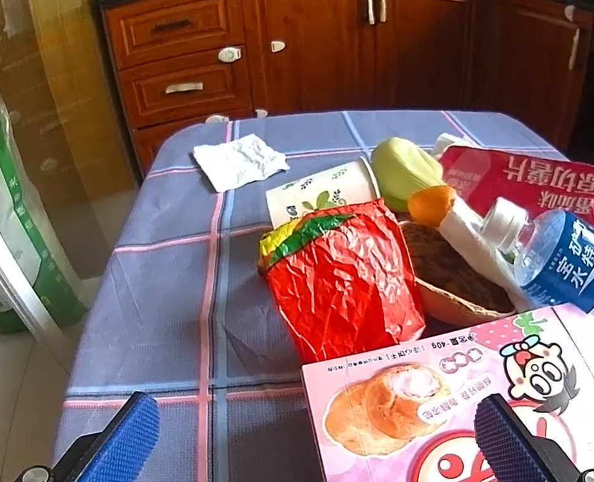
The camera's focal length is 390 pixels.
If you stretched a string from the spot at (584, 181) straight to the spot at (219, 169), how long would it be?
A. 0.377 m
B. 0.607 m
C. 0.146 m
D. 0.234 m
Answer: A
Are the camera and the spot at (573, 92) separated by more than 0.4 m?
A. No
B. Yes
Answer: B
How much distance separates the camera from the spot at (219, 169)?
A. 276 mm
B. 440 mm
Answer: B
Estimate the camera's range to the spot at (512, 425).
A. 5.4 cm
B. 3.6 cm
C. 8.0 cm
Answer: C
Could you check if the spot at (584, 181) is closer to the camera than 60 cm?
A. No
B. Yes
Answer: B
